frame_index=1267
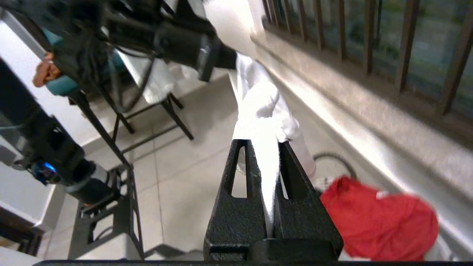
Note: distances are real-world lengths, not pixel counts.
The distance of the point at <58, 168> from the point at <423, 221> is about 0.689m.
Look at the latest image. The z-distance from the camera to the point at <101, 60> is 1.079m.
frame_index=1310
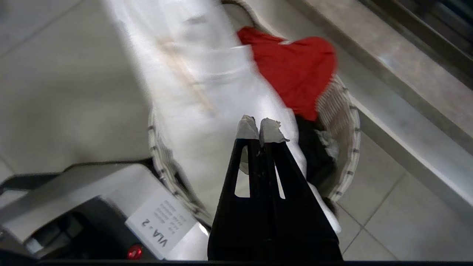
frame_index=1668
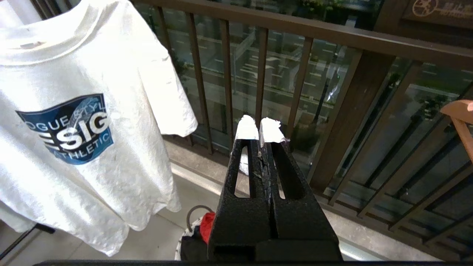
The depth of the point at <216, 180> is 1.196m.
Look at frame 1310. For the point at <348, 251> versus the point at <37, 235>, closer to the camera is the point at <37, 235>.
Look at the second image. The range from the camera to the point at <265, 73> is 0.368m.
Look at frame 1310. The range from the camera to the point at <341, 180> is 0.352m.
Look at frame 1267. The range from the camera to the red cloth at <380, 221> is 0.379m.
